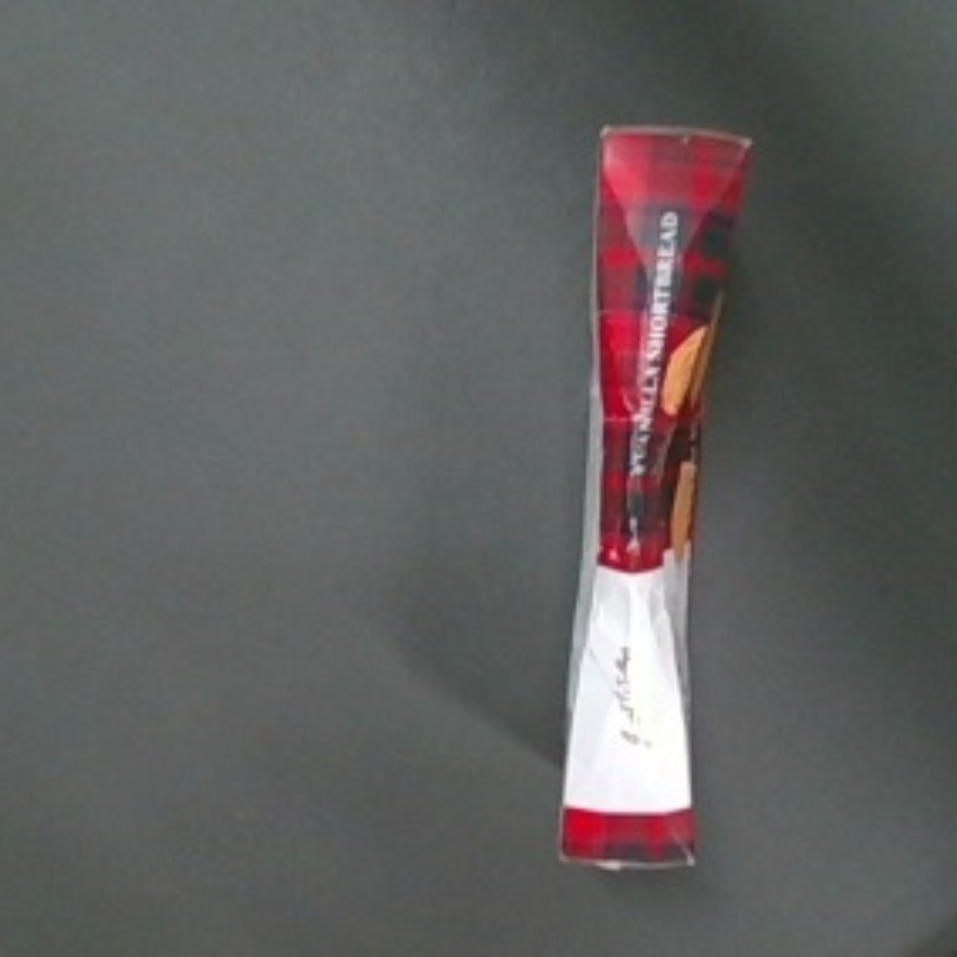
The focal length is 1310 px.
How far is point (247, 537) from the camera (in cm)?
48.5
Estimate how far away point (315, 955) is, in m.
0.515
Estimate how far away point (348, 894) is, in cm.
51.0
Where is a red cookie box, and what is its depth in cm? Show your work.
Position in the image: (648, 497)
Opposite edges: (616, 868), (676, 129)
Apparent size = √((676 − 616)² + (868 − 129)²) = 741 px
True size ≈ 21.2 cm
Depth = focal length × true size ÷ apparent size = 1310 × 21.2 ÷ 741 = 37.5 cm
